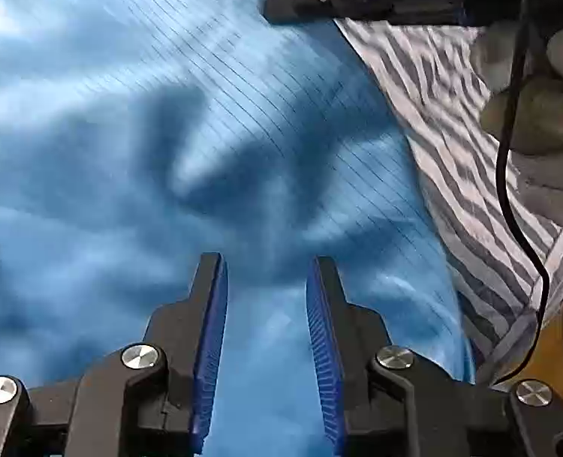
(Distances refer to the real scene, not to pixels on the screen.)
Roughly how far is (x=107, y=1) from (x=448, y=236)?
0.818ft

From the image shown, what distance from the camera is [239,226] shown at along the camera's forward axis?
0.20m

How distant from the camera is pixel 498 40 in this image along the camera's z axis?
6.77 inches

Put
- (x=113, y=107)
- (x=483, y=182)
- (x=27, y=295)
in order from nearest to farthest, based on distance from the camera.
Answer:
1. (x=27, y=295)
2. (x=113, y=107)
3. (x=483, y=182)

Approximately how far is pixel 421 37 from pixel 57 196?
314 millimetres

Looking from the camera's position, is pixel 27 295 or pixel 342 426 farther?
pixel 27 295

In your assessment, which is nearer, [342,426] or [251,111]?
[342,426]

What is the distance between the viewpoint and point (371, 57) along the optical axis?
31.2 cm

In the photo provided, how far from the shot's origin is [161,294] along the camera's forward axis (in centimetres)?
17.7

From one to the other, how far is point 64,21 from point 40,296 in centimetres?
15.9

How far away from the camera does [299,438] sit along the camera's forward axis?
0.17 metres

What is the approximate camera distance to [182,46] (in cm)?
24.1

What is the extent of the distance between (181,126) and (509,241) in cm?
21.3

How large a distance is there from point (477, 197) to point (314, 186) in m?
0.13

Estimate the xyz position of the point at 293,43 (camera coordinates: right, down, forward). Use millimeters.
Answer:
(8, -103, 240)

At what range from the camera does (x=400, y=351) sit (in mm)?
85

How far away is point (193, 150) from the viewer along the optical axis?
20.8 cm

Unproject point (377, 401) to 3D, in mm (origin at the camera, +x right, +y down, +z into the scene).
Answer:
(17, 32, 78)

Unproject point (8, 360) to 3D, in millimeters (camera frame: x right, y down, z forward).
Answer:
(-99, 53, 144)

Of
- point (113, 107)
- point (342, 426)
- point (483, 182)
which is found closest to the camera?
point (342, 426)

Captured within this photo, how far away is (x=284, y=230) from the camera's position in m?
0.21

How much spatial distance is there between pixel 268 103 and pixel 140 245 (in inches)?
3.81

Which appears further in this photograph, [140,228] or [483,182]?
[483,182]
